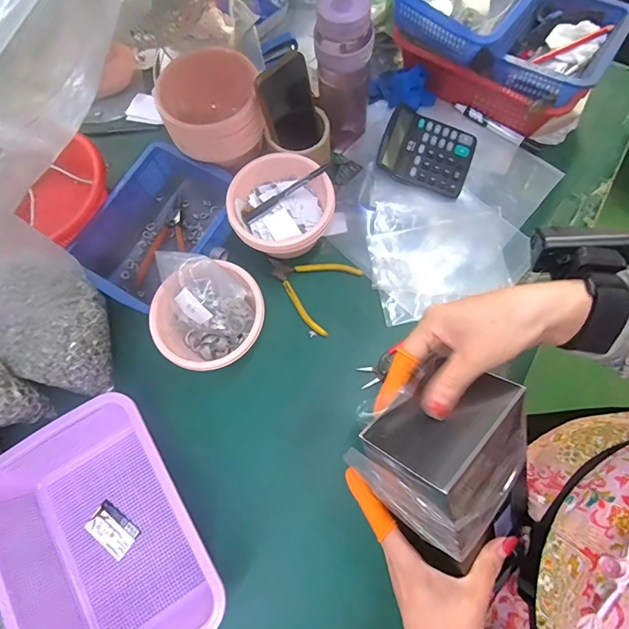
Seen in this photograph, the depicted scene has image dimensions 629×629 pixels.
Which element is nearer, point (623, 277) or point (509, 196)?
point (623, 277)

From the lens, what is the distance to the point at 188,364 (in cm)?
51.6

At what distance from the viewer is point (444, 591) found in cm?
29.9

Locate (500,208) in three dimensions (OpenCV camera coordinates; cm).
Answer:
(30.5, -17.3, 65.5)

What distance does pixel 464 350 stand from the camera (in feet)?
0.934

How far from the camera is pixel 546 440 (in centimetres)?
40.1

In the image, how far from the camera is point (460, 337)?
0.292m

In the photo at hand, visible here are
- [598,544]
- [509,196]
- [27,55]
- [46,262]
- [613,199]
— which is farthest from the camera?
[613,199]

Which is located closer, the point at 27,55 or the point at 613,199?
the point at 27,55

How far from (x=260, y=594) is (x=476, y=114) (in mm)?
807

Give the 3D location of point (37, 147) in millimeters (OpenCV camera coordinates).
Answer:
(-118, -71, 170)

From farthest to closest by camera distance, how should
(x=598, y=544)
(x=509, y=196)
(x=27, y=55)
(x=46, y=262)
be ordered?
(x=509, y=196) → (x=46, y=262) → (x=598, y=544) → (x=27, y=55)

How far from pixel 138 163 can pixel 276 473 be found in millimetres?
529

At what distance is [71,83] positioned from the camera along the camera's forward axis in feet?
0.600

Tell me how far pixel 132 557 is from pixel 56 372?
0.878 ft

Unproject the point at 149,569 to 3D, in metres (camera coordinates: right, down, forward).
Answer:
(-0.217, 0.335, 0.526)

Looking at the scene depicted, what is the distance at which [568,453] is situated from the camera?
368mm

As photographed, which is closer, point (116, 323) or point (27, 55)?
point (27, 55)

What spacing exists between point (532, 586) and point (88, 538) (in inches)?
20.76

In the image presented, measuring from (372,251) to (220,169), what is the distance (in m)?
0.270

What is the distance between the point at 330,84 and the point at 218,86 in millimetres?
188

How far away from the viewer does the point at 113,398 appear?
51.2 cm

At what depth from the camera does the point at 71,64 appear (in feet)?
0.597
